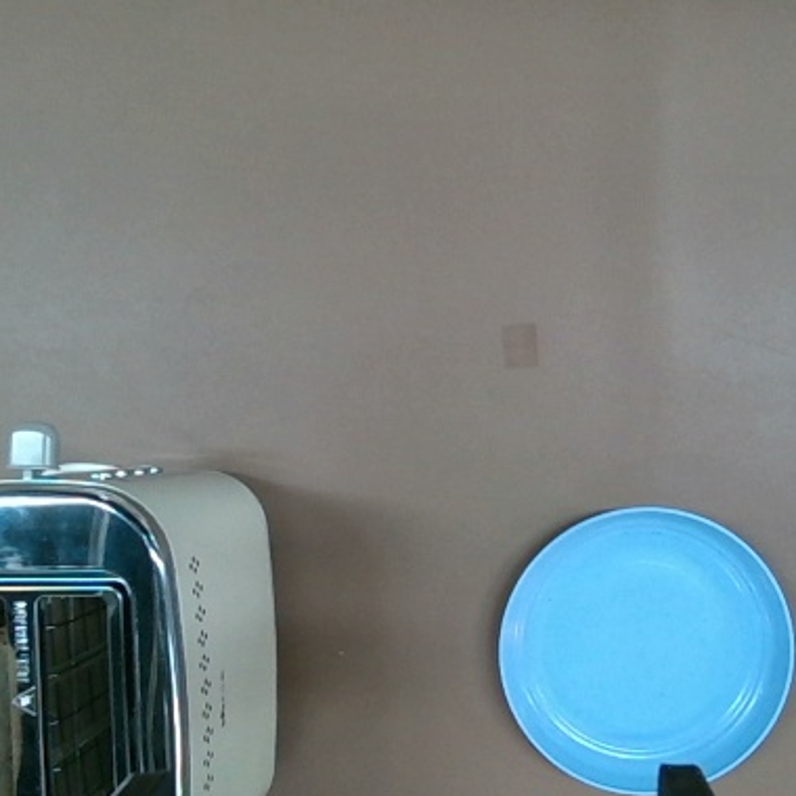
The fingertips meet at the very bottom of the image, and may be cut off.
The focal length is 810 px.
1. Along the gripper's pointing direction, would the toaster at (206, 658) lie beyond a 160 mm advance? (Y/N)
Y
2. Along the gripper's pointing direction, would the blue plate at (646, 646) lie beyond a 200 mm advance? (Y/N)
Y
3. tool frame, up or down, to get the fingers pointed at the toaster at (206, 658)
down
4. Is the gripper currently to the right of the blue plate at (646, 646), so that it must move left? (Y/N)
N
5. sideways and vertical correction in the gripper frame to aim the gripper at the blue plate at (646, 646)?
129 mm to the right, 92 mm down
